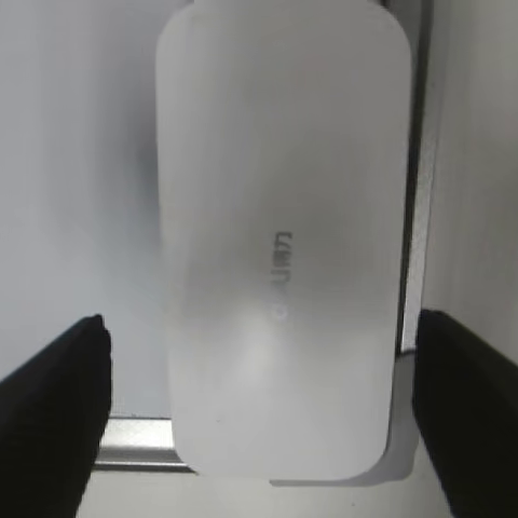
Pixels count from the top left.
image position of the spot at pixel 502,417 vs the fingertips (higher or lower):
lower
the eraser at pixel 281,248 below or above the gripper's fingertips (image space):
above
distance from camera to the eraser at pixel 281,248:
6 inches
